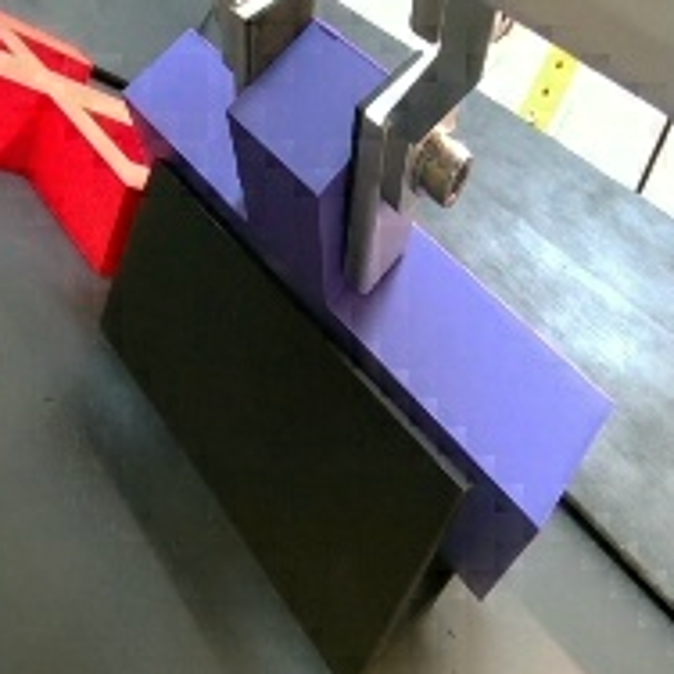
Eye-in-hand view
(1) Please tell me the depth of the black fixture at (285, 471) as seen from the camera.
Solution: Approximately 0.146 meters
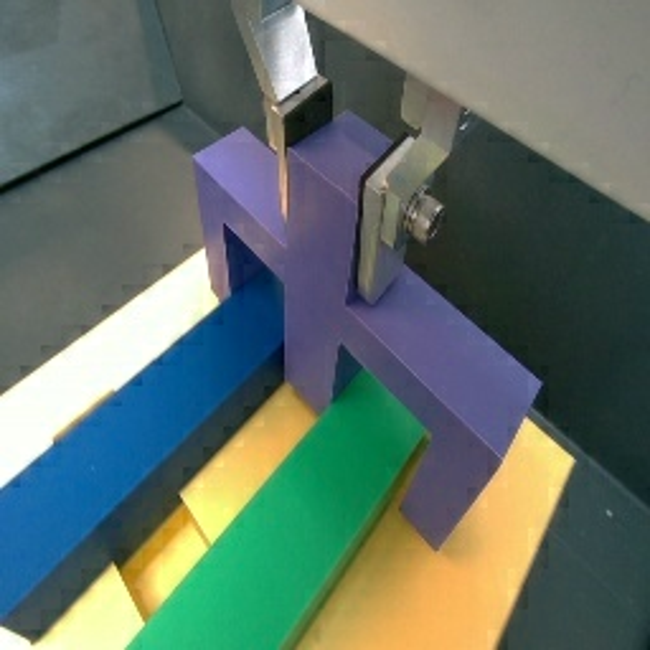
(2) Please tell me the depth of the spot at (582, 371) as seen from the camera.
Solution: Approximately 0.255 meters
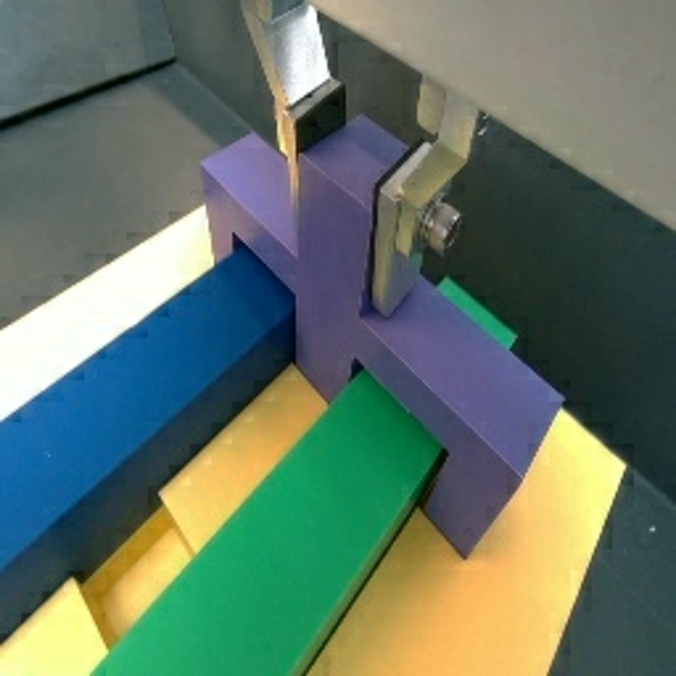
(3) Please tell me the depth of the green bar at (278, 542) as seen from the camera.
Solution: Approximately 0.125 meters
